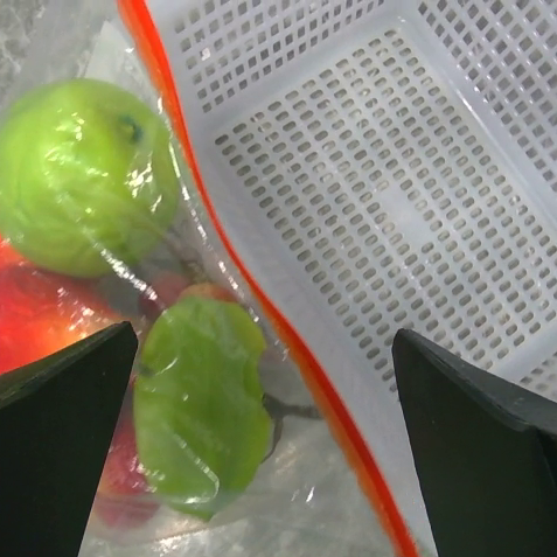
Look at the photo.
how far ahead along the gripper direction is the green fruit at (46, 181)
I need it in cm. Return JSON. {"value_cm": 6.0}
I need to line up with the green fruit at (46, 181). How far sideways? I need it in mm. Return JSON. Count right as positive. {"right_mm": -85}
